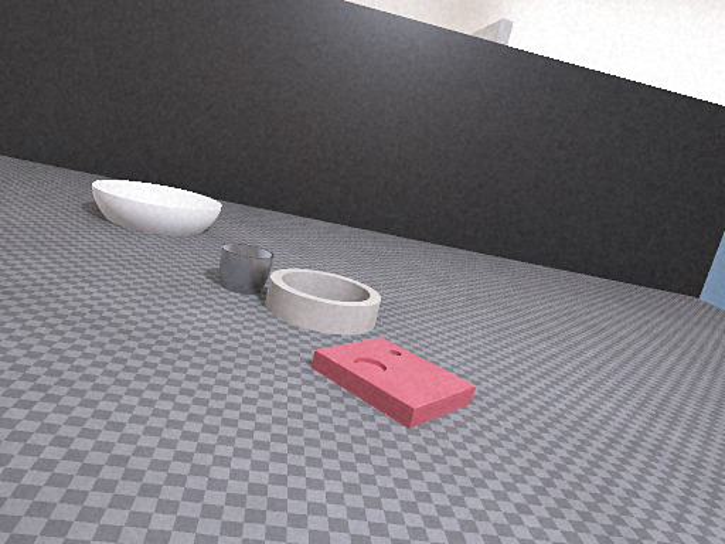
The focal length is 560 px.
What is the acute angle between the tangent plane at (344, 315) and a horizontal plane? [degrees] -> 90
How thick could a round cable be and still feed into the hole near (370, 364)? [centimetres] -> 2.1
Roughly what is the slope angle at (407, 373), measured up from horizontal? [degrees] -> 0
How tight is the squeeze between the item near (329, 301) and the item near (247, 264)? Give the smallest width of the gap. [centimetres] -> 0.6
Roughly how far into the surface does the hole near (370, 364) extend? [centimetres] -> 0.3
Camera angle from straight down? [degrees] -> 77
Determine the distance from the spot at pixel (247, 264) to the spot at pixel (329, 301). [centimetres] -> 8.4
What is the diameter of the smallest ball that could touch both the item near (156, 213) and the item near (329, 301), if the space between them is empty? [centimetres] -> 17.4
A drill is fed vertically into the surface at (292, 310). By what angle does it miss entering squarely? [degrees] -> 90
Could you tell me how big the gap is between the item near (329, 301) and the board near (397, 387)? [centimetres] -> 3.4
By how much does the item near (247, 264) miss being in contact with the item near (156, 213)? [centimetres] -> 13.2
